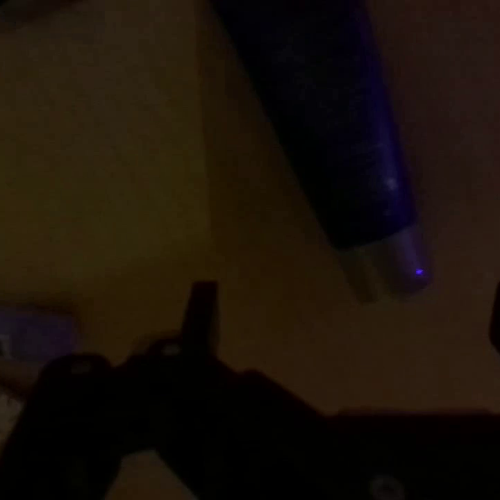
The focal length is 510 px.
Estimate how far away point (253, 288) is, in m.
0.20
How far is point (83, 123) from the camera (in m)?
0.18
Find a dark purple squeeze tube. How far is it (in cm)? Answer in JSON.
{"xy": [302, 39], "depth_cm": 15.2}
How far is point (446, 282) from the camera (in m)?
0.20
